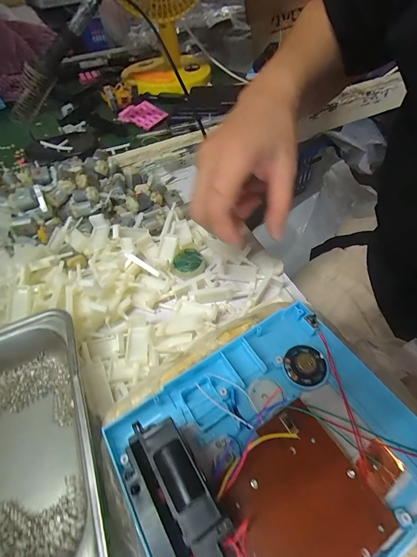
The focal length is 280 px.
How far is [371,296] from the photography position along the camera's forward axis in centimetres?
33.4

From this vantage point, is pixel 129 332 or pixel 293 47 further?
pixel 293 47

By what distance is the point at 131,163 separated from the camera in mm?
412

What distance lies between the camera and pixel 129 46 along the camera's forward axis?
2.528 feet

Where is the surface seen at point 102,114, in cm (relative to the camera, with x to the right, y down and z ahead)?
(-20.3, -31.4, 54.0)

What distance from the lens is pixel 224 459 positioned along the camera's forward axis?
169 mm

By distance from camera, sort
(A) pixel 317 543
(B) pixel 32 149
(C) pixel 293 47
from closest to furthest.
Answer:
(A) pixel 317 543 → (C) pixel 293 47 → (B) pixel 32 149

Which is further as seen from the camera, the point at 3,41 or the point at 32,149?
the point at 3,41

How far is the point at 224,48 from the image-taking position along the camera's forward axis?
2.526 feet

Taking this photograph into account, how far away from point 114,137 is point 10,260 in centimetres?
29.2

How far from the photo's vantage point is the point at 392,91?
0.534m

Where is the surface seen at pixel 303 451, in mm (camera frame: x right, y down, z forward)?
(55, 101, 164)

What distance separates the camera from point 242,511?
0.489ft

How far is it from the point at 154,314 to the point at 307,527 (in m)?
0.188

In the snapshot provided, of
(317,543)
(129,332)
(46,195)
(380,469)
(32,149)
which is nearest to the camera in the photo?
(317,543)

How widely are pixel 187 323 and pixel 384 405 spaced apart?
0.152 metres

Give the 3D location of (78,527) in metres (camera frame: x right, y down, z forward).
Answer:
(-0.079, 0.152, 0.172)

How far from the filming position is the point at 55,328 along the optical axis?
0.742ft

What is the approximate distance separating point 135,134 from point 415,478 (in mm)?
536

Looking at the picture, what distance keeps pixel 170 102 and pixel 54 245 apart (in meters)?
0.408

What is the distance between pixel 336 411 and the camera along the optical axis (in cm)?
18.5

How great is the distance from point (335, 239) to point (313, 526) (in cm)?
35.3

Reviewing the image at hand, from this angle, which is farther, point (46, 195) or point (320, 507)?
point (46, 195)
